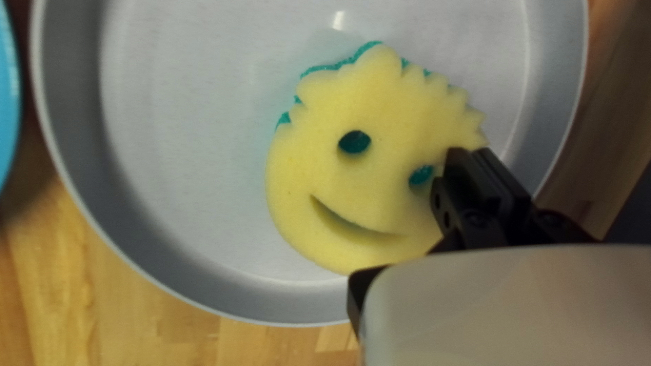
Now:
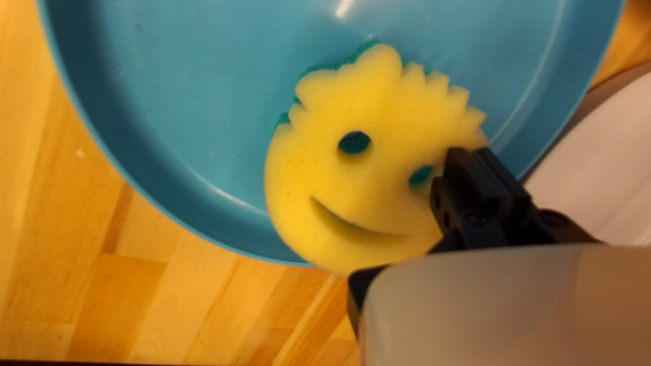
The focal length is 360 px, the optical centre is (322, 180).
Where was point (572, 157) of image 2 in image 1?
[204, 62]
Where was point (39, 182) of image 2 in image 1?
out of view
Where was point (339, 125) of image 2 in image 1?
moved
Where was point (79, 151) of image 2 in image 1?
out of view
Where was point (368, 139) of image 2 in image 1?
moved
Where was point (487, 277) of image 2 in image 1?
on the gripper
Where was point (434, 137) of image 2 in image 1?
moved
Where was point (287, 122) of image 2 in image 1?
moved
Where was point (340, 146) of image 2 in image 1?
moved
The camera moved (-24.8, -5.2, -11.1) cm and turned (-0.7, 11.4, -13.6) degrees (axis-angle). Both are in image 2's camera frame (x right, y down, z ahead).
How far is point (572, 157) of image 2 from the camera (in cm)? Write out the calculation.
Same point in image 1: (204, 62)
Lens distortion: small
With the camera's turn undone = (204, 62) rotated by (0.7, -11.4, 13.6) degrees = (154, 12)
Disparity in x = 154 − 572 = -418 px
Pixels from centre = 154 − 322 = -168 px
Depth = (focal length × move right − pixels from centre × move ahead) ÷ disparity = (360 × (-24.8) − (-168) × (-11.1)) ÷ (-418) = (-8928 − 1864.8) ÷ (-418) = -10792.8 ÷ (-418) = 25.8 cm
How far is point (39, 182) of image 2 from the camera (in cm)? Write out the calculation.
Same point in image 1: out of view, so can't triangulate
Depth by eye ≈ 16.2 cm
